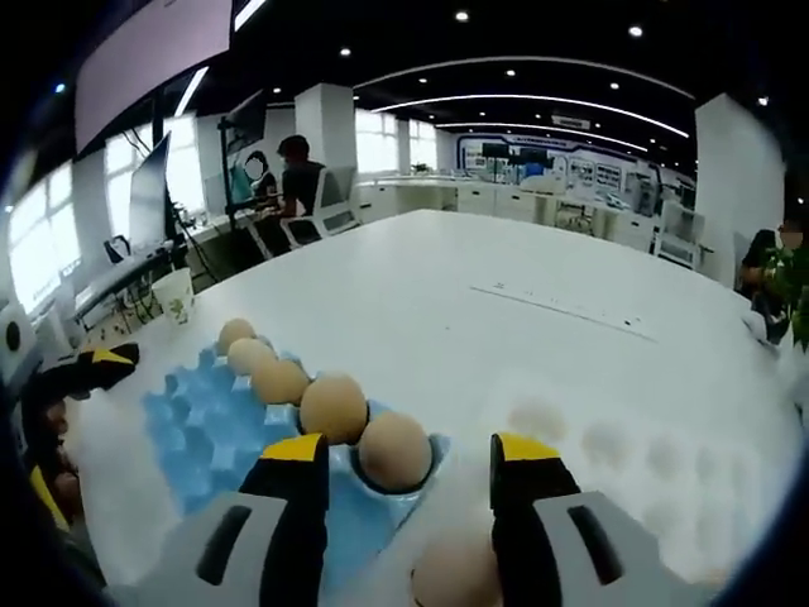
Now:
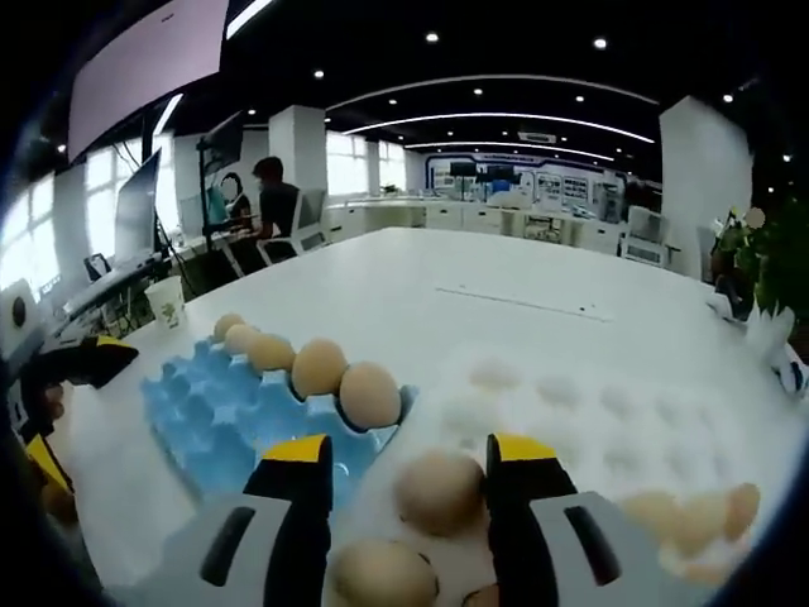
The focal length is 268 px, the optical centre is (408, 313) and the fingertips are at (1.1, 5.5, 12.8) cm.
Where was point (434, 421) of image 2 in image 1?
[464, 487]
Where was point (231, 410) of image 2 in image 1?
[231, 451]
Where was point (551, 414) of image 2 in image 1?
[596, 472]
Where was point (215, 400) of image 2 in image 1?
[215, 433]
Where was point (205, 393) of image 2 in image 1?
[205, 424]
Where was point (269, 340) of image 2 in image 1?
[276, 366]
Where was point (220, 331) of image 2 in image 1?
[224, 343]
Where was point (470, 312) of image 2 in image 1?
[507, 322]
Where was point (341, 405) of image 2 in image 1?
[359, 458]
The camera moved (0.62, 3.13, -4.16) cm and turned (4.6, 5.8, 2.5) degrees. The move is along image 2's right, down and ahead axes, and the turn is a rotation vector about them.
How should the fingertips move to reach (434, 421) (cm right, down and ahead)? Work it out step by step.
Same point in image 1: (464, 487)
Lens distortion: too large to triangulate
Depth ≈ 15.0 cm
Right of the camera ≈ 1.5 cm
Down from the camera ≈ 6.4 cm
Offset = (right, down, depth) - fingertips = (1.5, 6.4, 15.0) - (1.1, 5.5, 12.8) = (0.4, 0.9, 2.2) cm
Is that point where the fingertips would close? no
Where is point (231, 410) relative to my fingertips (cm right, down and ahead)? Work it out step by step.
Same point in image 1: (231, 451)
Lens distortion: too large to triangulate
Depth ≈ 13.8 cm
Right of the camera ≈ -11.5 cm
Down from the camera ≈ 6.3 cm
Offset = (right, down, depth) - fingertips = (-11.5, 6.3, 13.8) - (1.1, 5.5, 12.8) = (-12.6, 0.8, 1.0) cm
Is that point where the fingertips would close? no
